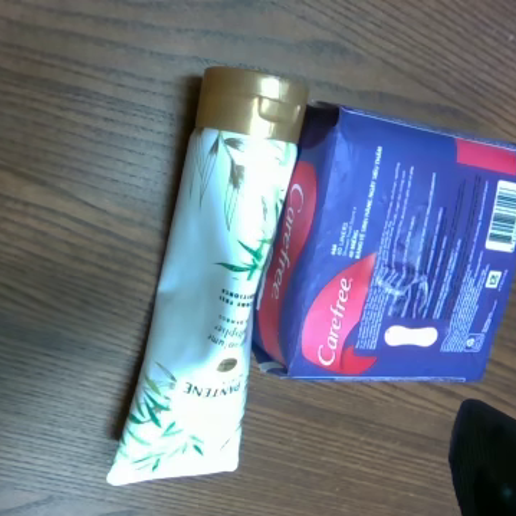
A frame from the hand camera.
Of the packet at (385, 289) or the tube, which one would someone be wrong to call the one on the right in this photo?
The tube
If the packet at (385, 289) had been mistakenly moved to exactly where the tube is, which way would it need to go back in the image, left or right?
Right
